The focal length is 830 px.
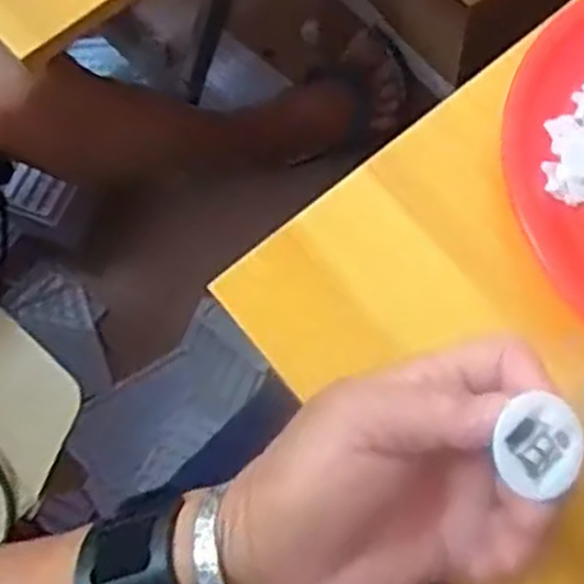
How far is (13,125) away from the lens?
23.16 inches

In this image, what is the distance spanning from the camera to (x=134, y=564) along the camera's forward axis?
0.302 m

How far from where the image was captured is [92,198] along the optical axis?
917 millimetres

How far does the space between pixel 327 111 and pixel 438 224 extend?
0.492 metres

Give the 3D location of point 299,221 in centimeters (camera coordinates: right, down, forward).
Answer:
(0.4, -3.6, 41.7)

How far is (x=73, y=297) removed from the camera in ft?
3.108

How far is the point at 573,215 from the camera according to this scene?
398 millimetres

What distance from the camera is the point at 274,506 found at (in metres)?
0.289

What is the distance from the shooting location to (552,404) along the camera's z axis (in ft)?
0.915

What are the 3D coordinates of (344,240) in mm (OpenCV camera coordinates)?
(27, -26, 416)

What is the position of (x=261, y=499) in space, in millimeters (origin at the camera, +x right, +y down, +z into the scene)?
(-9, 66, 293)

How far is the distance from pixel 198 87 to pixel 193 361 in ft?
0.988

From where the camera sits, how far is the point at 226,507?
0.987ft

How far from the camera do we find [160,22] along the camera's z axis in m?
1.018
